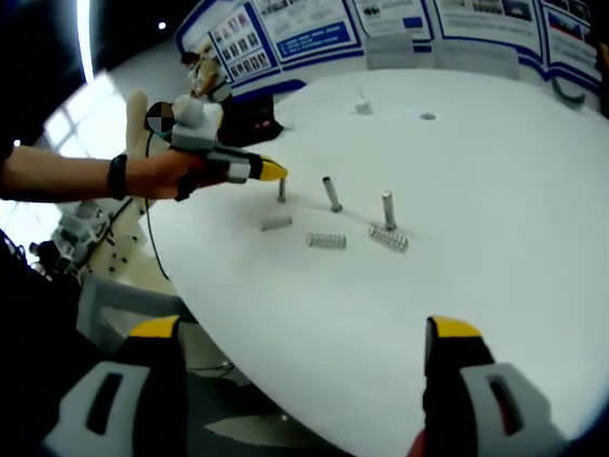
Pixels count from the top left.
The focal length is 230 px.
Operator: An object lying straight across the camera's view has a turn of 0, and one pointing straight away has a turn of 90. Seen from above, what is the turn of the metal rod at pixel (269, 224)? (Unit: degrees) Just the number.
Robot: 1
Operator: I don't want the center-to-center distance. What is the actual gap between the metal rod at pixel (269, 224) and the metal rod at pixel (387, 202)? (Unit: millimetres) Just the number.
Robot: 140
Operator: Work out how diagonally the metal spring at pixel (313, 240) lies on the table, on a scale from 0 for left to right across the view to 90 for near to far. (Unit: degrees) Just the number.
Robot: 16
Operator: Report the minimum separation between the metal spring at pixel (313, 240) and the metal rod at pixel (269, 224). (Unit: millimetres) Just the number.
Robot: 52
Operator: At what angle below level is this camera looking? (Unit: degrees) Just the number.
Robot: 44
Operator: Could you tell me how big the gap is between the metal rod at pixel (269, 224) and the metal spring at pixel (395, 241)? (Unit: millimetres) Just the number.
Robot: 123
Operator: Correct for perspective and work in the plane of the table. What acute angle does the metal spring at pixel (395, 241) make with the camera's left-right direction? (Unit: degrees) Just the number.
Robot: 47
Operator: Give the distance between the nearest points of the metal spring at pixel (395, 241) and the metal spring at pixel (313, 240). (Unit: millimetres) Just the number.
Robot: 30
